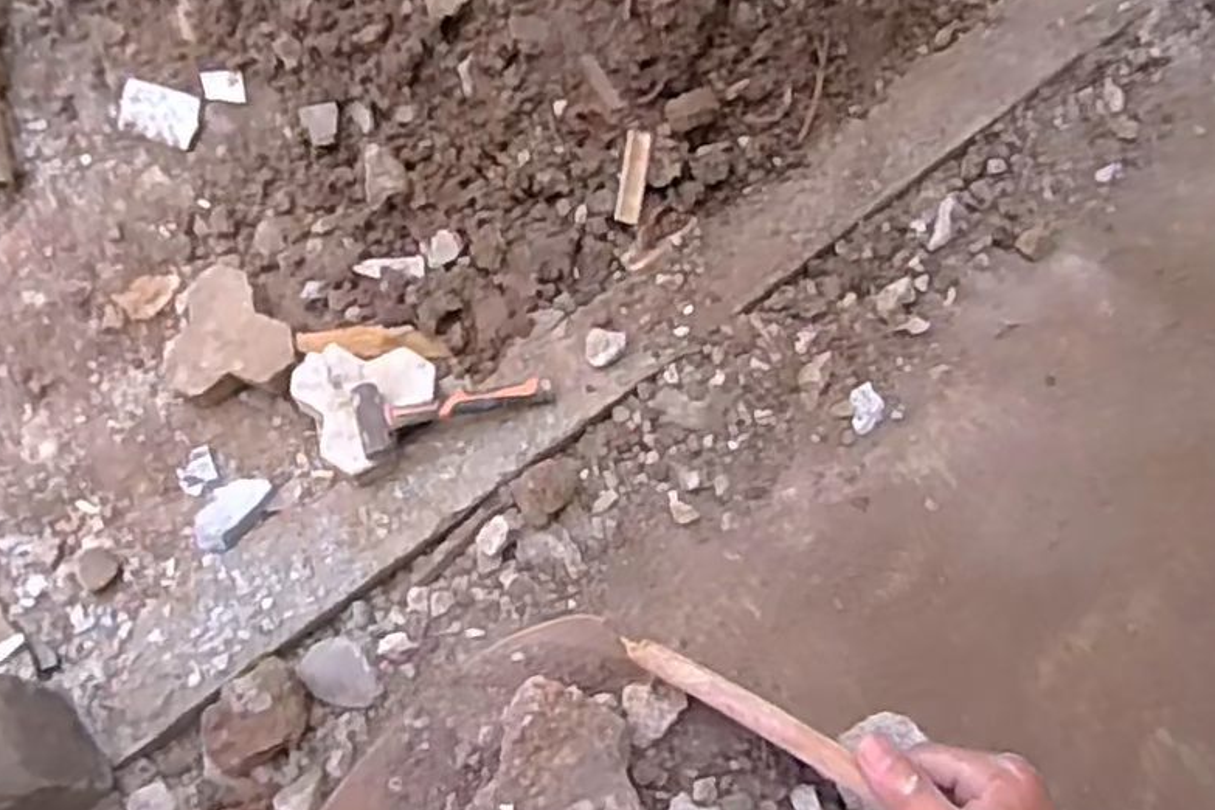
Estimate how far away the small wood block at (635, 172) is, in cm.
152.5
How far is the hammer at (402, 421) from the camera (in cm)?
143.6
